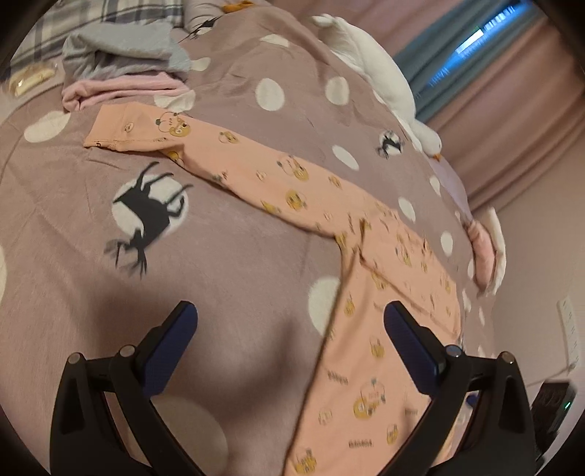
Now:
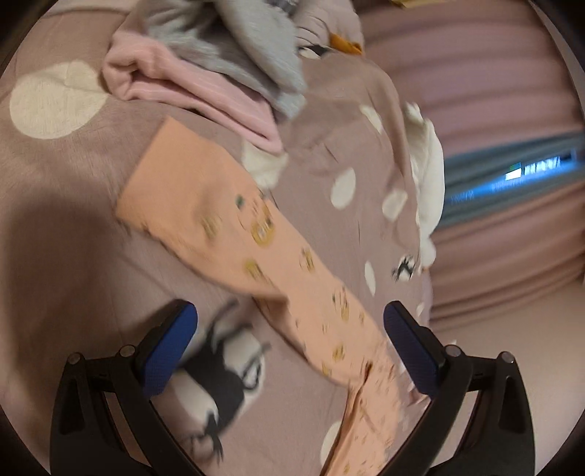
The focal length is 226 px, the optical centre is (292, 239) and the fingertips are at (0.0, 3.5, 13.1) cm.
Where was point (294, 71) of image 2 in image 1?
[165, 46]
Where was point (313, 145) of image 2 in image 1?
[221, 78]
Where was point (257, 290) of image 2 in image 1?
[164, 145]
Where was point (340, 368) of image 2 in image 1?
[305, 216]
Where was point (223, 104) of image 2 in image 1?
[130, 85]
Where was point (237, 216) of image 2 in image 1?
[157, 128]
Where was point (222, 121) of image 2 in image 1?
[135, 93]
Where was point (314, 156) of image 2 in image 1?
[223, 83]
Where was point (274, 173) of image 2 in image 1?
[187, 103]
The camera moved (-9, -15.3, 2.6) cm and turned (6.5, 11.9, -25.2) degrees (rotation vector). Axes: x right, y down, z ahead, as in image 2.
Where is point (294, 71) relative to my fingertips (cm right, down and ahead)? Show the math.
Match in image 1: (165, 46)
Lens distortion: too large to triangulate
Depth ~ 16.5 cm
Right of the camera ~ 0.2 cm
Down from the camera ~ -15.4 cm
From the fingertips = (right, down, depth) - fingertips = (0.2, -15.4, 16.5) - (0.0, 3.5, 13.1) = (0.2, -18.9, 3.4) cm
Would the fingertips close on that exact spot? no
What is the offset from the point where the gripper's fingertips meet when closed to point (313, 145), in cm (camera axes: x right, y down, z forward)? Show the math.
Match in image 1: (221, 78)
Lens distortion: large, but it has little effect on this depth
Corrected for the turn = (221, 78) rotated by (-6.5, -11.9, 25.2) degrees = (246, 82)
Parallax in x = 246 - 313 = -67 px
Pixels from centre = 246 - 292 = -46 px
Depth = (focal length * move right - pixels from centre * move ahead) / parallax = (226 * (-9) - (-46) * 2.6) / (-67) = (-2034 - (-119.6)) / (-67) = -1914.4 / (-67) = 28.6 cm
Right of the camera ~ 2.8 cm
Down from the camera ~ -12.7 cm
From the fingertips = (right, down, depth) - fingertips = (2.8, -12.7, 28.6) - (0.0, 3.5, 13.1) = (2.8, -16.2, 15.5) cm
Would the fingertips close on that exact spot? no
